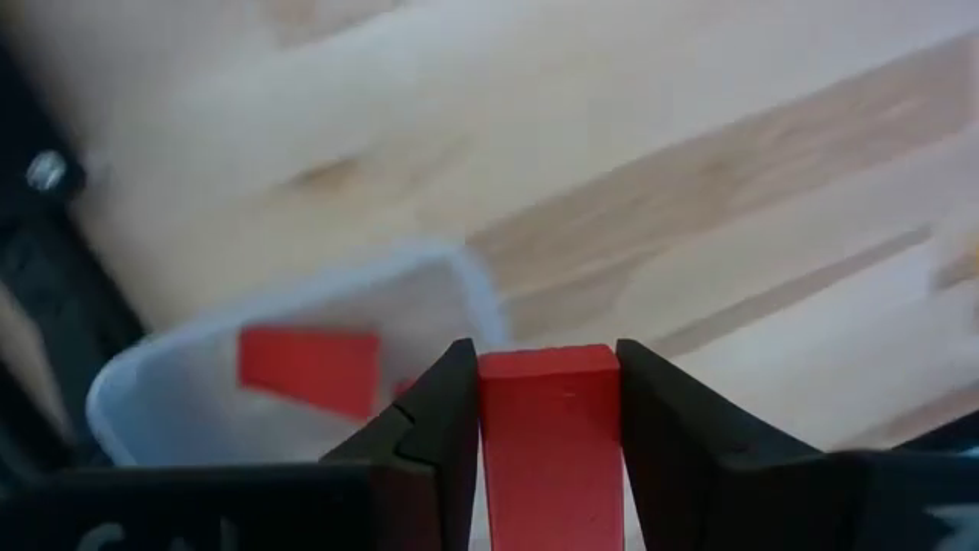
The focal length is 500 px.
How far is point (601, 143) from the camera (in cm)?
22.5
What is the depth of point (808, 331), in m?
0.28
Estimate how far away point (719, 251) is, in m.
0.26
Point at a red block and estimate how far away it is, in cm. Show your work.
Pixel: (314, 366)
Opposite edges: (239, 366), (378, 378)
Size in pixels = √((378 − 239)² + (378 − 366)²) = 140 px
Actual size ≈ 6.1 cm
Distance from the camera = focal length × actual size / size in pixels = 500 × 6.1 / 140 = 21.8 cm
